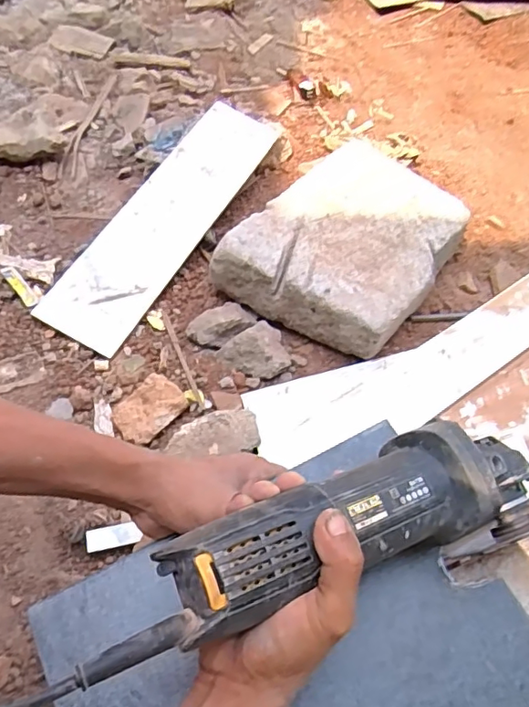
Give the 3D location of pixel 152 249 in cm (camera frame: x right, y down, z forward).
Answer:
(-12.8, -11.9, 62.5)

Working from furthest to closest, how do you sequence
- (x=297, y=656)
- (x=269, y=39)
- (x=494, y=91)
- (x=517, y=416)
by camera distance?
1. (x=269, y=39)
2. (x=494, y=91)
3. (x=517, y=416)
4. (x=297, y=656)

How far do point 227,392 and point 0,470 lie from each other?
26.6 cm

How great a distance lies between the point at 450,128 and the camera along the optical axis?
79.5 centimetres

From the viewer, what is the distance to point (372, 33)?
93.3 centimetres

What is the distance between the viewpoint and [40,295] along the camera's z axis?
1.996 feet

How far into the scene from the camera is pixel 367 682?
34.7 centimetres

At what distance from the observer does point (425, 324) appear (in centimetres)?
62.2

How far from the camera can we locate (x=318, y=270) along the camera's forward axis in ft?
1.83

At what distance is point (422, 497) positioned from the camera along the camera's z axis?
332 millimetres

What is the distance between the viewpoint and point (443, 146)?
77.6 cm

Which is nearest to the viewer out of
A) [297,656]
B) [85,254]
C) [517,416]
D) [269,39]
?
[297,656]

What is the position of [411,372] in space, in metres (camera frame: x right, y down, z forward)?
(0.151, 0.019, 0.558)

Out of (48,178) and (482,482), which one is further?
(48,178)

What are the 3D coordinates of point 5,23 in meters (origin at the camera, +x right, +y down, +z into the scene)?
(-0.410, -0.523, 0.864)

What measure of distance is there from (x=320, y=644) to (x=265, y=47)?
906mm

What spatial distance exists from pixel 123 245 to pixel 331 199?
242 mm

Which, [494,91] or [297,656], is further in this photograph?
[494,91]

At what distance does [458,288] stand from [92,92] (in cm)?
62.0

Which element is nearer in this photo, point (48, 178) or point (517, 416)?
point (517, 416)

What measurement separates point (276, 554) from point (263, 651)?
47 millimetres

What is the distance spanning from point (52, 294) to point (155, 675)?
1.309ft

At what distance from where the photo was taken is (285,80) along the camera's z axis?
0.86 meters
